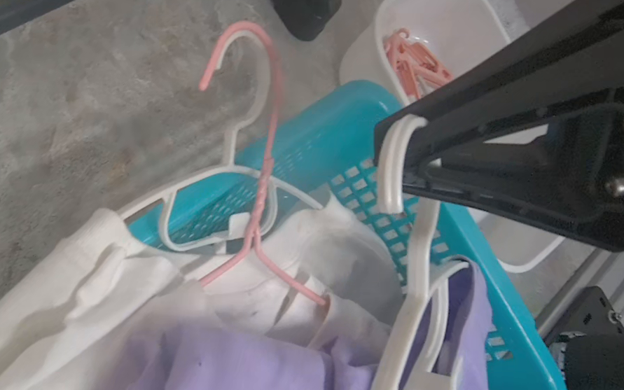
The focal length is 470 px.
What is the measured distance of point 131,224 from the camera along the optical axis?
8.28 inches

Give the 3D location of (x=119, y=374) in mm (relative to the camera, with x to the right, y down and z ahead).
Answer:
(-77, 68, 172)

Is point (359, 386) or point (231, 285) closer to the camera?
point (359, 386)

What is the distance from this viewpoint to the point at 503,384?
14.81 inches

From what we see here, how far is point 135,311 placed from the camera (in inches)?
7.41

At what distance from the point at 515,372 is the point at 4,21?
413mm

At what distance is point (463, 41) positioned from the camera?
1.783 ft

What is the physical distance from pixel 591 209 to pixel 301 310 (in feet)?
0.529

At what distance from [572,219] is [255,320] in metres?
0.156

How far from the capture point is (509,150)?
18.2cm

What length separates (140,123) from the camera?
0.340 m

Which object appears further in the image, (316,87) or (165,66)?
(316,87)

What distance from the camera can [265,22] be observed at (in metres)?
0.438

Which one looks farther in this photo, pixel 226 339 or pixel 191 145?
pixel 191 145

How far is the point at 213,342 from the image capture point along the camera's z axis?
0.574ft

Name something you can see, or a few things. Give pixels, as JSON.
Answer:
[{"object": "white hanger", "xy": [392, 175]}]

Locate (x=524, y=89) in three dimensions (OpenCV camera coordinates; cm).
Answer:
(5.9, -2.8, 16.4)

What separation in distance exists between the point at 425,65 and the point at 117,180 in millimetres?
350
